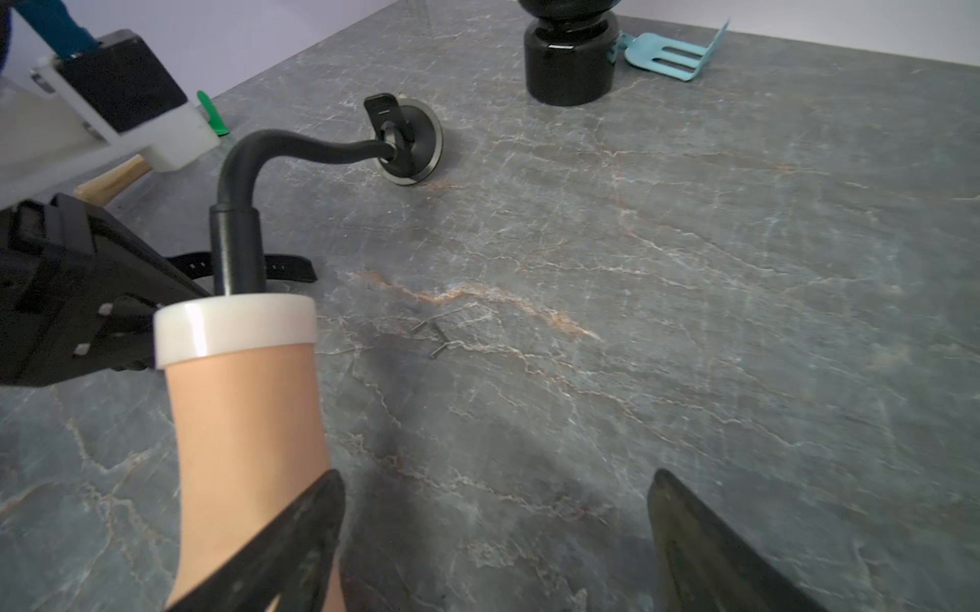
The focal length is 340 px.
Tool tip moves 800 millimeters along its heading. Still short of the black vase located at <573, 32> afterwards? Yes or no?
no
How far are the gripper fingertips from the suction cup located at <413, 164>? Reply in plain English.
Distance from the claw tips to the suction cup located at <413, 164> is estimated at 270 millimeters.
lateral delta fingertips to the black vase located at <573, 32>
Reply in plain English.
Centering the tool tip on the black vase located at <573, 32> calls for a sideways translation of 71 millimeters to the right.
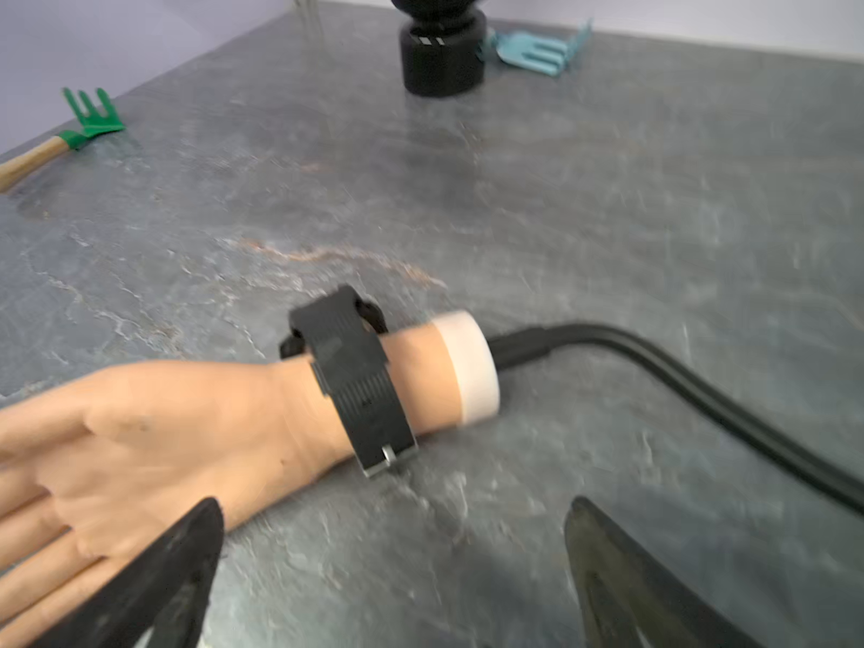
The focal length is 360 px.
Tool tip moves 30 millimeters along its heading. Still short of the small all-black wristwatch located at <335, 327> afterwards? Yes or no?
yes
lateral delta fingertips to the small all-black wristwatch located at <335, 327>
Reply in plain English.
Centering the tool tip on the small all-black wristwatch located at <335, 327> calls for a sideways translation of 23 millimeters to the left.
